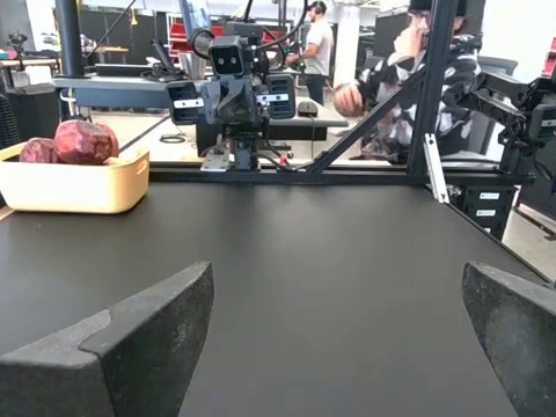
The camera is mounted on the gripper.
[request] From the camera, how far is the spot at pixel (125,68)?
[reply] Its depth is about 46.4 in.
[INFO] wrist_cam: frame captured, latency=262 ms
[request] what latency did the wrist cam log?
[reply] 262 ms
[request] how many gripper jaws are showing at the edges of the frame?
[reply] two
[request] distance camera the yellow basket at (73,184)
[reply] It's roughly 21.9 in from the lens.
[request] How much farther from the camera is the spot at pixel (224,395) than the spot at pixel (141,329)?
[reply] Around 8.6 in deeper.
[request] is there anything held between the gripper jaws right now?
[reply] No, the jaws are empty.
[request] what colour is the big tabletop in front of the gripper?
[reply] dark grey
